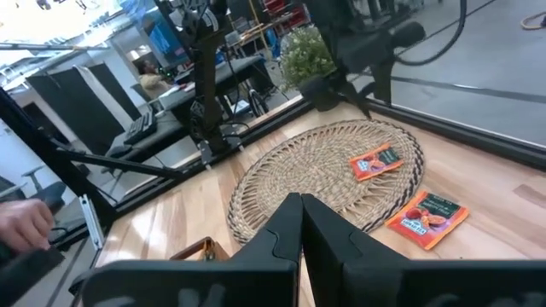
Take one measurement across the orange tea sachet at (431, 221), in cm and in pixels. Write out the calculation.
Physical span ≈ 6.4 cm
Edges: (411, 200), (444, 236)
Span in the image = sqrt((444 - 411)^2 + (236 - 200)^2) = 49 px
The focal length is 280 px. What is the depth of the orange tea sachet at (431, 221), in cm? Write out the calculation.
Depth = focal length * physical span / span in the image = 280 * 6.4 / 49 = 36.6 cm
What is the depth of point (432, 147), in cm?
45.4
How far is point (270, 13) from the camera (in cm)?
453.1
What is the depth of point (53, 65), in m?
4.115
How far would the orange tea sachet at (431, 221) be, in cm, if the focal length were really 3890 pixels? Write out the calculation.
Depth = focal length * physical span / span in the image = 3890 * 6.4 / 49 = 508.1 cm
